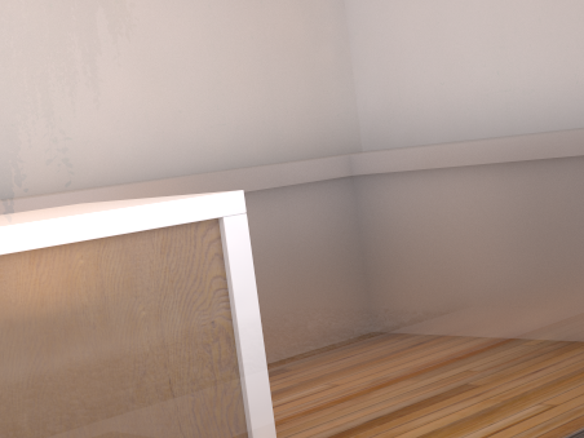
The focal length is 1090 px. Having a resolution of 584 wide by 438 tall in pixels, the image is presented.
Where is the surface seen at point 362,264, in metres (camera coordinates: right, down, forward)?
(0.15, 0.09, 2.26)

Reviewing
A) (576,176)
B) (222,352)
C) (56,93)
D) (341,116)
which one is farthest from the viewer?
(576,176)

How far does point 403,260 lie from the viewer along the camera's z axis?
7.64 feet

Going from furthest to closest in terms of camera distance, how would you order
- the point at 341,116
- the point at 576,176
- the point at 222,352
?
the point at 576,176 > the point at 341,116 > the point at 222,352

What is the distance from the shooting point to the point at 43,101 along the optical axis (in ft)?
6.23

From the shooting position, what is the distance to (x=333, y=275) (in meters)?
2.22

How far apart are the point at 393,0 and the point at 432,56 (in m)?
0.15

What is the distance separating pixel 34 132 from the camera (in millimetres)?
1891

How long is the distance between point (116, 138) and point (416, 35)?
713mm

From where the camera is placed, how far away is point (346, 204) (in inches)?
88.3

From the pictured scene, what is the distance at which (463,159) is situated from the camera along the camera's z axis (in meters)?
2.44

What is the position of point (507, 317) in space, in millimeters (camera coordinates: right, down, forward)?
(496, 230, 2509)

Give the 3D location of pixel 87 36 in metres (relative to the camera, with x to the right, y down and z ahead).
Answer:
(-0.32, -0.30, 1.94)

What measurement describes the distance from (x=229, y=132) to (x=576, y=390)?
1151 mm

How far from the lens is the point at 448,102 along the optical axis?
7.92ft

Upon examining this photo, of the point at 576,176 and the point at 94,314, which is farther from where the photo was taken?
the point at 576,176

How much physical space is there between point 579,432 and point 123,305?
1259 millimetres

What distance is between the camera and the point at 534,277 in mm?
2568

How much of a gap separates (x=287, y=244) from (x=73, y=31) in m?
0.54

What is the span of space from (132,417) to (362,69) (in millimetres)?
803

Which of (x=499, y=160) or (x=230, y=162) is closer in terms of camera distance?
(x=230, y=162)

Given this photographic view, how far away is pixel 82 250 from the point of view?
76.0 inches
